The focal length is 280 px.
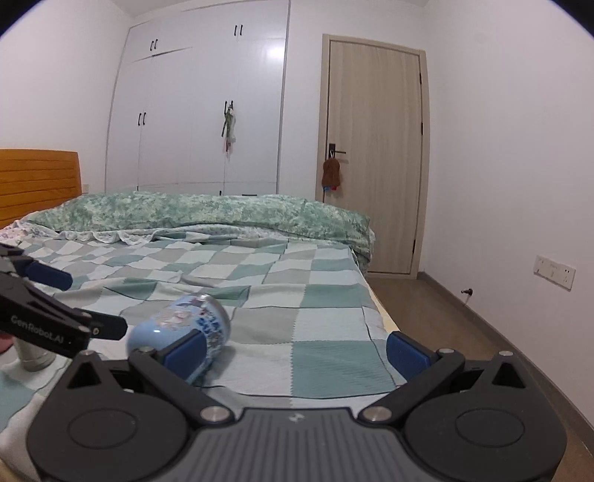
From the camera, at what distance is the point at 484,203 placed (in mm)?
1358

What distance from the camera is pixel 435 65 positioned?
1.692 metres

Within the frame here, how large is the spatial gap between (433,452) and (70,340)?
0.164 m

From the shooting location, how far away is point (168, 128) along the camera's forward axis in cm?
202.9

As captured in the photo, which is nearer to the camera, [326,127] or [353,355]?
[353,355]

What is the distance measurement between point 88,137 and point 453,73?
312.6cm

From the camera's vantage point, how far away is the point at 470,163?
4.836ft

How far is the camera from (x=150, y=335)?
0.225m

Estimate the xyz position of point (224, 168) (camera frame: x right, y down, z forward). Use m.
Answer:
(-0.612, -0.811, 2.120)

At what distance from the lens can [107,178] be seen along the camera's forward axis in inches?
84.79

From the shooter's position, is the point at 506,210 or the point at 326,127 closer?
the point at 506,210

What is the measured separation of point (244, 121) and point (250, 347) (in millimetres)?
2151

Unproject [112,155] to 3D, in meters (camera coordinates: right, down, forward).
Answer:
(-1.823, -1.101, 2.095)

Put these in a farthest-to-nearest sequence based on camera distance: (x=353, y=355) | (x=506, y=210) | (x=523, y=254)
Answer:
1. (x=506, y=210)
2. (x=523, y=254)
3. (x=353, y=355)

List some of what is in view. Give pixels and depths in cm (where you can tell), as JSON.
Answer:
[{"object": "cup", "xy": [178, 330]}, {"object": "door", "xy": [375, 156], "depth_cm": 205.8}]

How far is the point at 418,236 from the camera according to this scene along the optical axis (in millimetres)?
2217

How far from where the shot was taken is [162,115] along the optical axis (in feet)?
6.538

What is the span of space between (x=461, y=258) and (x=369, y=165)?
102.6cm
